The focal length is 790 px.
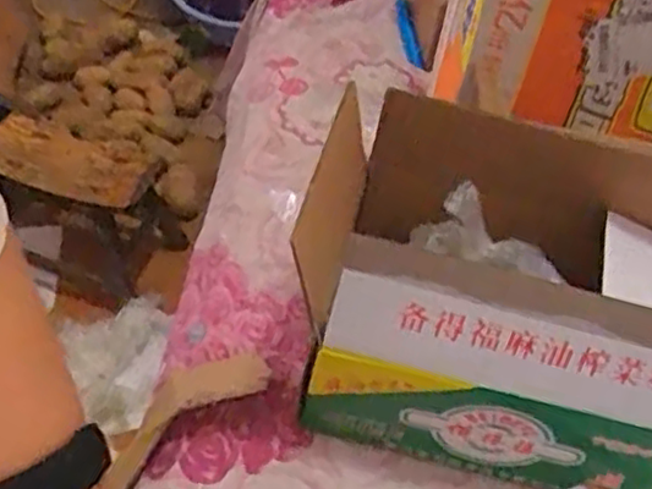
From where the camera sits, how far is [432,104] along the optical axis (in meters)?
0.701

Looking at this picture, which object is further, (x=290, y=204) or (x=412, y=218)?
(x=290, y=204)

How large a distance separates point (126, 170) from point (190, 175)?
319mm

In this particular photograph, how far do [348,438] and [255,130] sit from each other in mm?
445

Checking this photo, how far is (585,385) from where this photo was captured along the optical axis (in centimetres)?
62.4

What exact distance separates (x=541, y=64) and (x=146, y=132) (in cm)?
103.0

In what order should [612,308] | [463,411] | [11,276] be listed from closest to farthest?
[11,276]
[612,308]
[463,411]

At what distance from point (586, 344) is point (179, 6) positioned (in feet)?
4.814

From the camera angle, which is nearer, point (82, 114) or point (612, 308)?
point (612, 308)

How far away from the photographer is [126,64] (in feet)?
5.733

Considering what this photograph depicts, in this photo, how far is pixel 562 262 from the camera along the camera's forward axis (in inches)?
30.51

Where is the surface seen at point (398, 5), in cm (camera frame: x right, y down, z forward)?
(10.6, -34.8, 115.9)

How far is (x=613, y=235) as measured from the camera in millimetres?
749

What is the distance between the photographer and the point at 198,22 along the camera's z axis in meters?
1.811

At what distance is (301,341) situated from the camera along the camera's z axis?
0.800 metres

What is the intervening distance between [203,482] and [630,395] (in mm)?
382

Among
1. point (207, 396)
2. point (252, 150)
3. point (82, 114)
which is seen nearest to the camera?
point (207, 396)

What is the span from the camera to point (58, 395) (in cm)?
32.1

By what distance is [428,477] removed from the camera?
0.742m

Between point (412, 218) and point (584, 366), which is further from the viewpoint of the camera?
point (412, 218)

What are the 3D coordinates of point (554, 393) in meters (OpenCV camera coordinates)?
(0.185, 0.120, 0.633)

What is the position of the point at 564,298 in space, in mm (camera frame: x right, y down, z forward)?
(180, 41, 589)

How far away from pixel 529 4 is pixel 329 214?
1.089 feet
